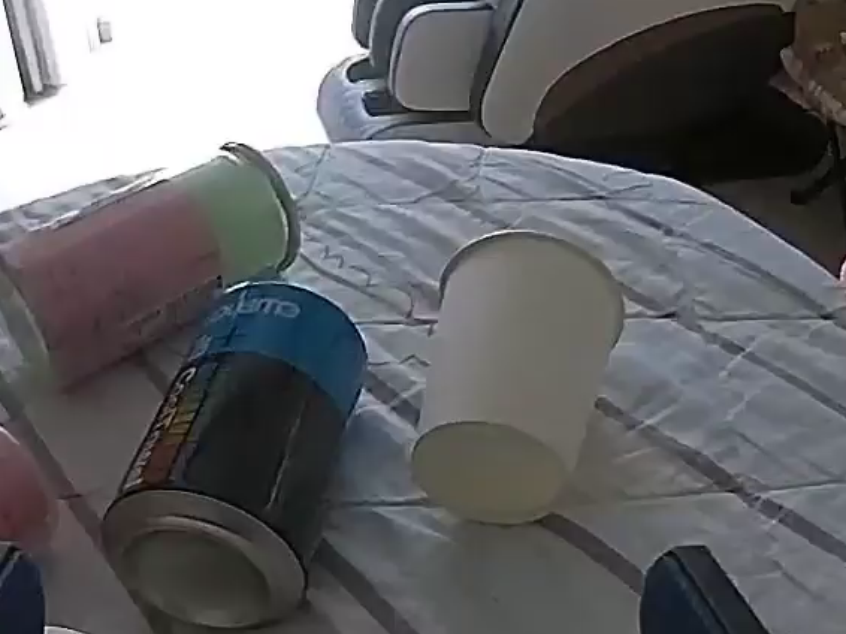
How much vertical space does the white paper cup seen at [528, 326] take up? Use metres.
I'd say 0.061m.

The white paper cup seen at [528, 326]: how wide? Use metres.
My estimate is 0.058m.

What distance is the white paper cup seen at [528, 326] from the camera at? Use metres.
0.309m, roughly.

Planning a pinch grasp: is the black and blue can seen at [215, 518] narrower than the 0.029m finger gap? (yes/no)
No.

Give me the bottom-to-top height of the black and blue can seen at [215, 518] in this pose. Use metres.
Its top is 0.057m up.

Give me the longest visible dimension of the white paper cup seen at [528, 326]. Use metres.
It measures roughly 0.105m.

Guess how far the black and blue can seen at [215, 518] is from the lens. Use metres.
Its depth is about 0.253m.

